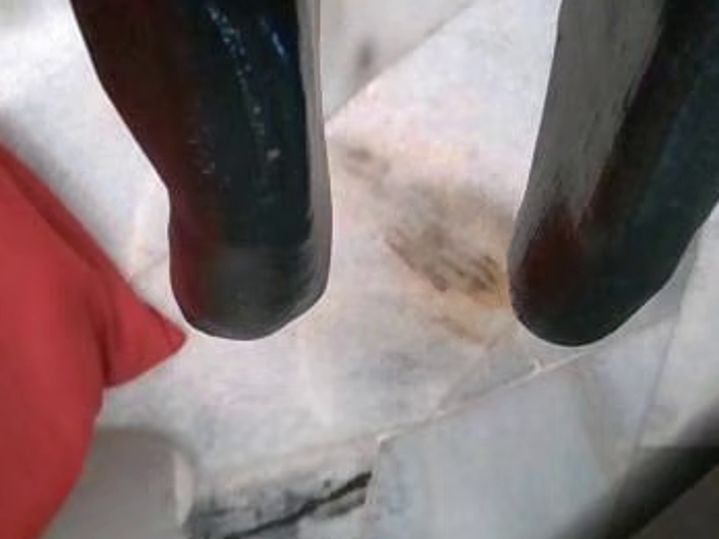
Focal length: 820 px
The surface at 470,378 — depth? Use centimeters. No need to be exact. 73 cm
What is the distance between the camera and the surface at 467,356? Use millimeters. 723 mm
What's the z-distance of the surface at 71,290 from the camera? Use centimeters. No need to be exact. 52 cm
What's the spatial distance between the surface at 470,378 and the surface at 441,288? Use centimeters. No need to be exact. 10 cm
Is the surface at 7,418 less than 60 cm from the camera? yes
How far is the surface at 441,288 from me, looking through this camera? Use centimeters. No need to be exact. 69 cm
